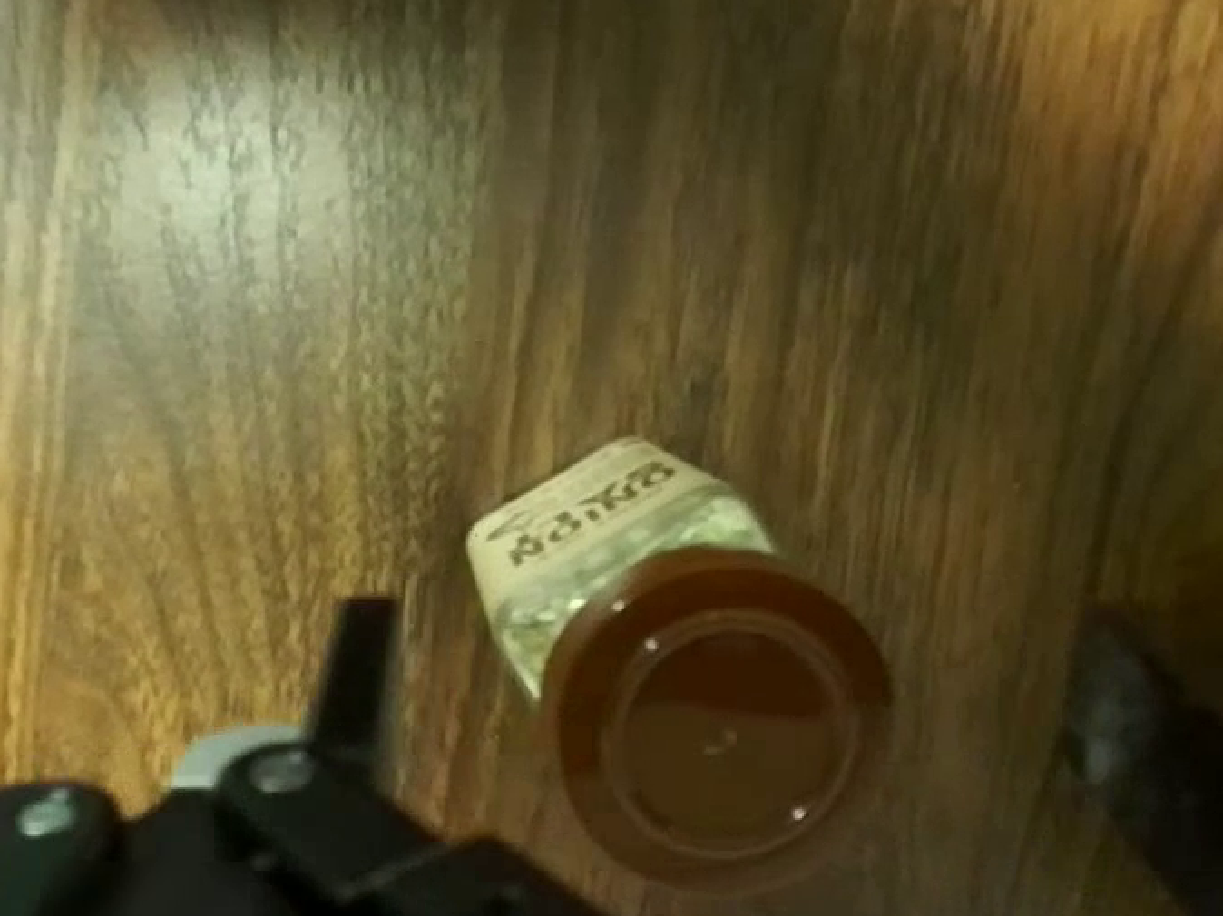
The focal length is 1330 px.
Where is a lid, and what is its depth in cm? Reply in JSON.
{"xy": [714, 691], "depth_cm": 16.1}
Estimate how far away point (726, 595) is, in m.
0.161
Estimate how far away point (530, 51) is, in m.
0.254
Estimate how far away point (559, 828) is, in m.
0.280
